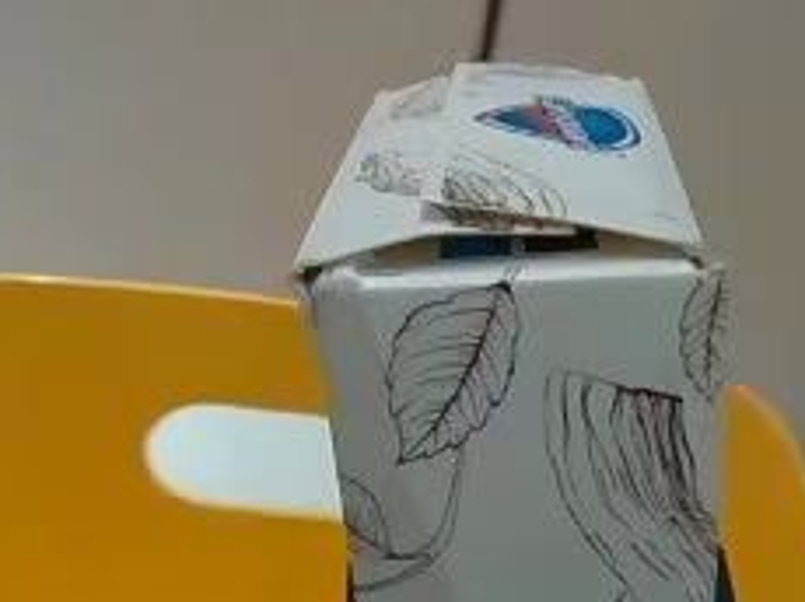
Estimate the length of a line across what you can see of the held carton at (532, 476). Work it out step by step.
Physical size ≈ 3.3 cm
Edge pixels: (345, 510), (714, 443)
Size in pixels = √((714 − 345)² + (510 − 443)²) = 375 px
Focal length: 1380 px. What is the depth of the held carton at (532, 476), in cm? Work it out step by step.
Distance = focal length × physical size ÷ size in pixels = 1380 × 3.3 ÷ 375 = 12.1 cm
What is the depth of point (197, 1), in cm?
37.3
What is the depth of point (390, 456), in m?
0.12
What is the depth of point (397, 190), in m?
0.12
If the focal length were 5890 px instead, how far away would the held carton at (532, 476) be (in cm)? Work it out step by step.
Distance = focal length × physical size ÷ size in pixels = 5890 × 3.3 ÷ 375 = 51.8 cm
